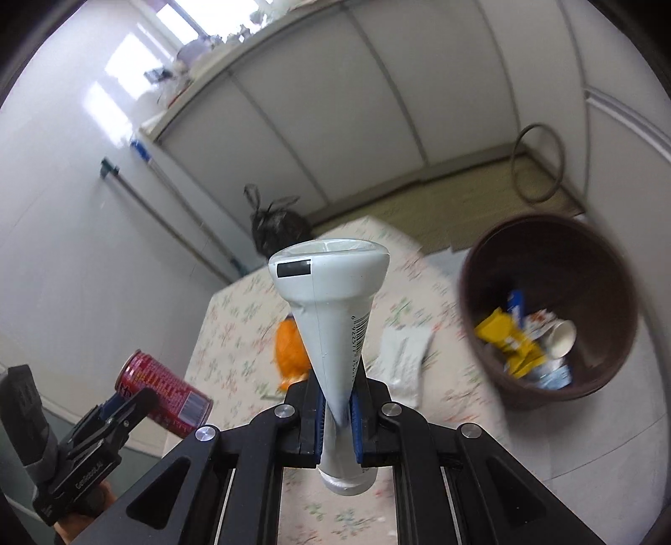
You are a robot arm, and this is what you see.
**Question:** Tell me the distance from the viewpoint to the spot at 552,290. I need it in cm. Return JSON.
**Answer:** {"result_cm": 34.0}

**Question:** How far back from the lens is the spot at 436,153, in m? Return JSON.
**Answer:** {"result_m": 0.746}

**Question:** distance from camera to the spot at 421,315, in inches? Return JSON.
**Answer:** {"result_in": 12.8}

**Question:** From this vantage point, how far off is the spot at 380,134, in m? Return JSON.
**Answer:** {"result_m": 0.710}

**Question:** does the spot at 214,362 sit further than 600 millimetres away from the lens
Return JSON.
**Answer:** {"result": false}

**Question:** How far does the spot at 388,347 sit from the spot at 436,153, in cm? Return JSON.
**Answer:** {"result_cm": 75.3}

